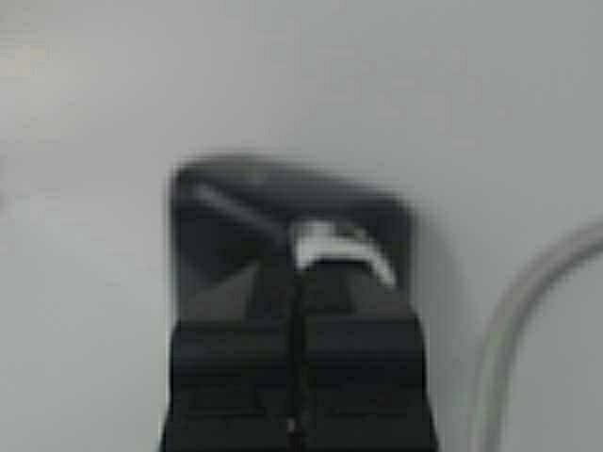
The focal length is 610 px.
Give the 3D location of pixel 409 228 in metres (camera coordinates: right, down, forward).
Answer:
(0.084, 0.016, 0.627)

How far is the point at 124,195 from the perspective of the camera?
1.14 m

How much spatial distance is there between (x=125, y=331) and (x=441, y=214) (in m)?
0.76

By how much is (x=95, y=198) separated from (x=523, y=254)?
883 millimetres

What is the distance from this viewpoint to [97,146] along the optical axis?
1.16 metres

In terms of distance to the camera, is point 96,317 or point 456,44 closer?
point 456,44

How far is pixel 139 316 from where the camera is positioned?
1.17 m

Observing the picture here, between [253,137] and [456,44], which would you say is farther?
[253,137]

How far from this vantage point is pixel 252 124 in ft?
2.59

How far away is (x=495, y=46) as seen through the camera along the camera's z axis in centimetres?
53.2

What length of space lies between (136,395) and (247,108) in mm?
500

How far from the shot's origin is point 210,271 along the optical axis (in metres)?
0.67

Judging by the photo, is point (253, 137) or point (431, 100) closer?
point (431, 100)

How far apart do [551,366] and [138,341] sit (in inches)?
31.02

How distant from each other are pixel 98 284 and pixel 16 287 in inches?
7.81

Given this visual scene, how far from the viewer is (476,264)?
58.1cm

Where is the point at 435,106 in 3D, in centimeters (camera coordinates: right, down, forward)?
(10.4, -10.3, 58.6)

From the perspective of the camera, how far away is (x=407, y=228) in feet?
2.06

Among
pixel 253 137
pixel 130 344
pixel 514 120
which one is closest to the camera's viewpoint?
pixel 514 120

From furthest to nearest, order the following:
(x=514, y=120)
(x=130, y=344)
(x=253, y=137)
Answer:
(x=130, y=344), (x=253, y=137), (x=514, y=120)

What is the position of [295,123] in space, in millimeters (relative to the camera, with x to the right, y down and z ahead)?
(-39, -107, 728)

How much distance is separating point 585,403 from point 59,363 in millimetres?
859

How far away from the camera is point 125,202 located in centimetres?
113.4
